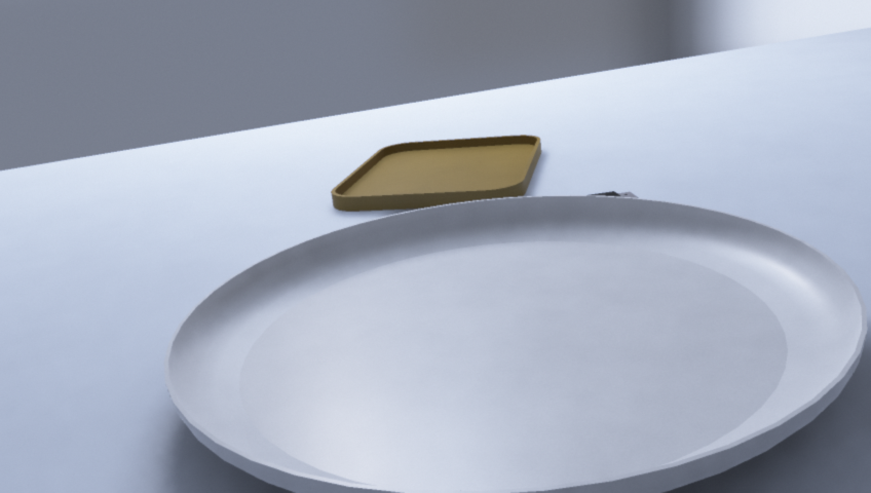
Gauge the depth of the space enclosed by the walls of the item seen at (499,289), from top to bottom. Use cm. 2 cm
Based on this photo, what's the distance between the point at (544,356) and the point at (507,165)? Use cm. 30 cm
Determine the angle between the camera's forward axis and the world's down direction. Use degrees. 71°
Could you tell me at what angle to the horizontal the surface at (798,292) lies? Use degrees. 24°
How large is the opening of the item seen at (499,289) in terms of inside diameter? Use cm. 25 cm
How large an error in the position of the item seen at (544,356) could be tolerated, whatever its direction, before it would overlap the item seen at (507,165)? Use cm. 7 cm
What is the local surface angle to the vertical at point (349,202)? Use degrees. 0°
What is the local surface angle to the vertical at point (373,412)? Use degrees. 90°
